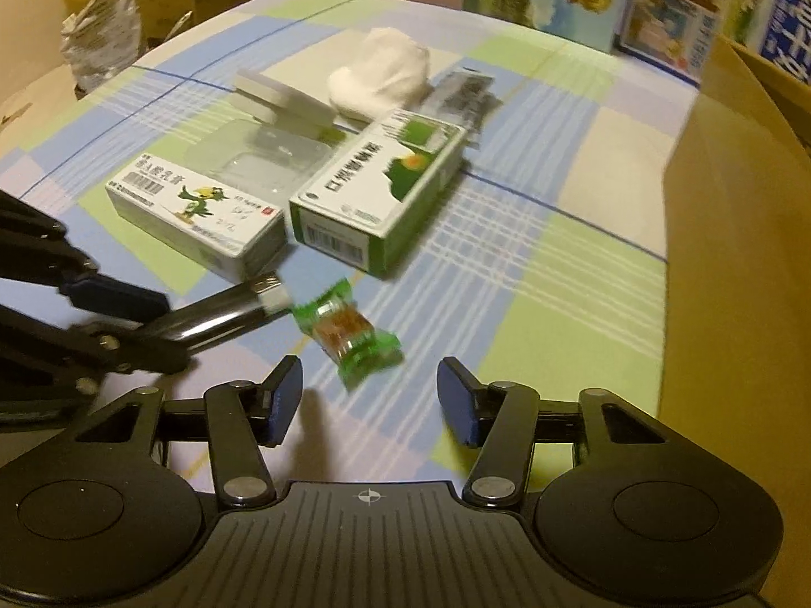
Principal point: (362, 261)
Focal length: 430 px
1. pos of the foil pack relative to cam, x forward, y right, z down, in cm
(28.9, 6.8, -12.4)
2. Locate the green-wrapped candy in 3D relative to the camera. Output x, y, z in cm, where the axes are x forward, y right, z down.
(17.7, -0.8, 2.9)
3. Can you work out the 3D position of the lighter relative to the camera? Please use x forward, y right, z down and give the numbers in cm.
(18.9, -6.7, 2.4)
